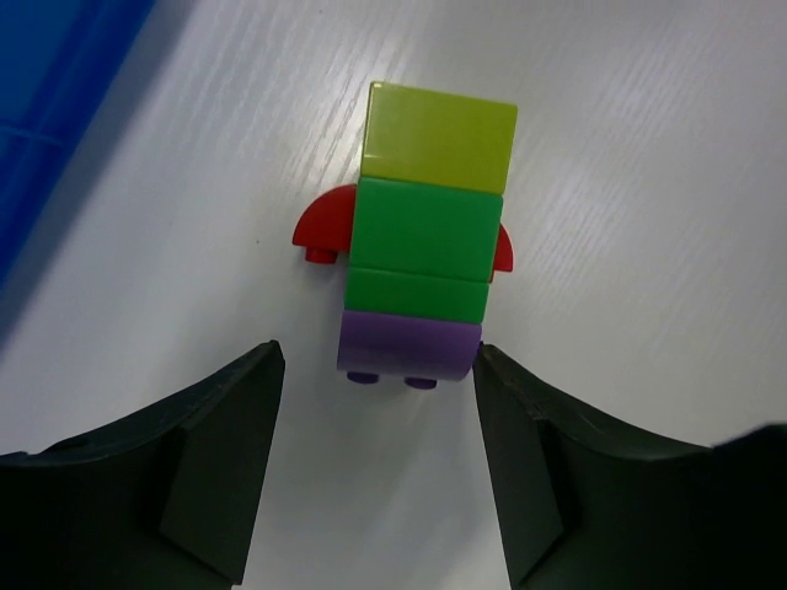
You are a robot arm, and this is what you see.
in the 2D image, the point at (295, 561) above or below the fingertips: below
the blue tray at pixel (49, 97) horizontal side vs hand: left
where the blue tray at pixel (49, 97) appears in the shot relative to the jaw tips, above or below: above
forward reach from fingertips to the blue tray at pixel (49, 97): 4.3 centimetres
